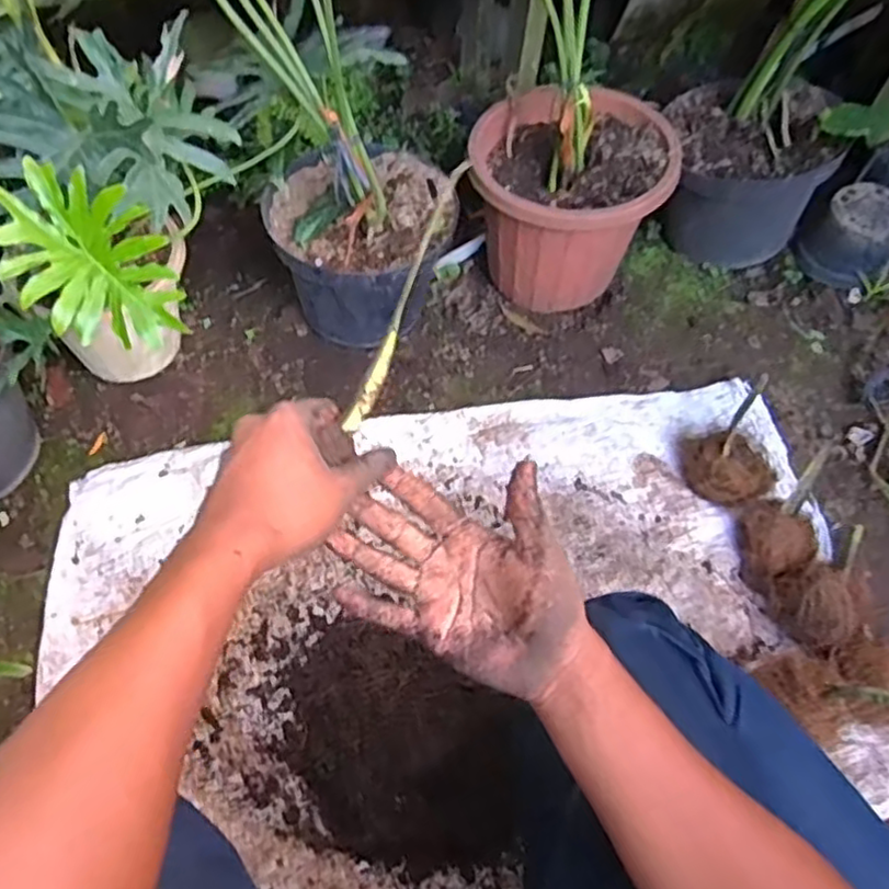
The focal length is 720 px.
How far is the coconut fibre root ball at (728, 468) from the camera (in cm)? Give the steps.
Endpoints: (681, 473), (774, 473)
Real size ≈ 12.2 cm
Size in pixels = 774 − 681 = 93 px
Depth = focal length × real size / size in pixels = 720 × 12.2 / 93 = 94.5 cm
